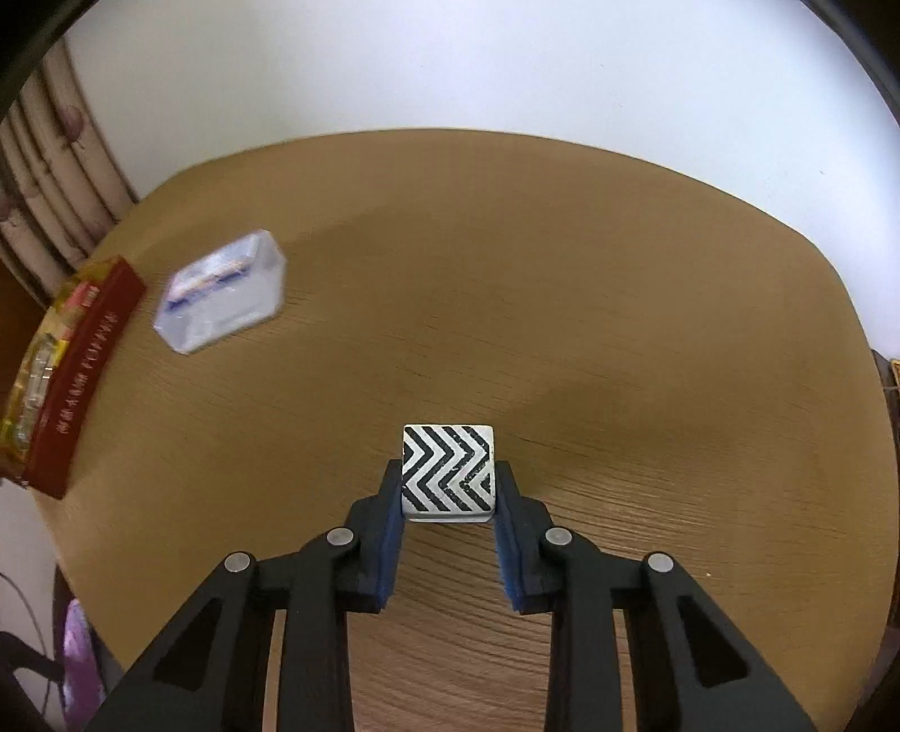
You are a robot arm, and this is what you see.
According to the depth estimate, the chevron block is 10.3 cm from the camera.
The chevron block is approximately 2.7 cm in width.
